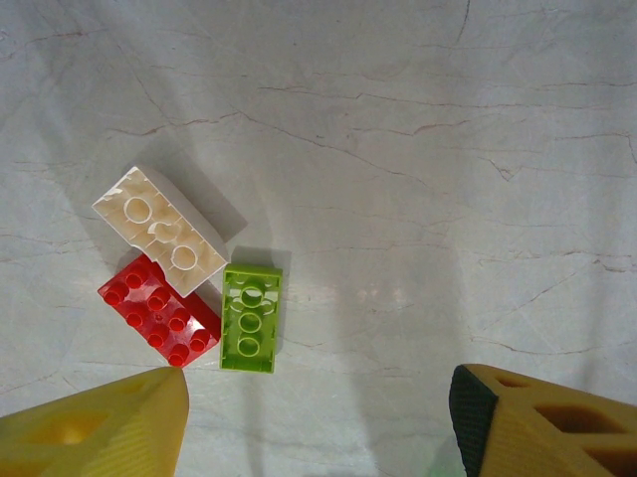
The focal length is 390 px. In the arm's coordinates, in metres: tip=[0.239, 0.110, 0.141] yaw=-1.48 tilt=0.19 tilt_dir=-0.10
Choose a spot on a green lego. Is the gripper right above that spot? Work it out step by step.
Green lego: pixel (251, 287)
Going straight down, the gripper lands at: (309, 239)
Offset right in the picture: about -0.032 m
Offset up in the picture: about -0.023 m
Picture right, in the arm's axes = (cos(yaw), sin(yaw)) = (cos(-1.48), sin(-1.48)) = (0.091, -0.996)
Picture up, in the arm's axes = (-sin(yaw), cos(yaw)) = (0.996, 0.091)
Move = offset right * picture right + offset up * picture up = -0.032 * (0.091, -0.996) + (-0.023) * (0.996, 0.091) = (-0.026, 0.030) m
Target = tip + move = (0.239, 0.110) + (-0.026, 0.030) = (0.213, 0.140) m
Length of the move = sqrt((-0.026)^2 + 0.030^2) = 0.040 m
Lined up (within 0.02 m)? 0.040 >= 0.02, so no
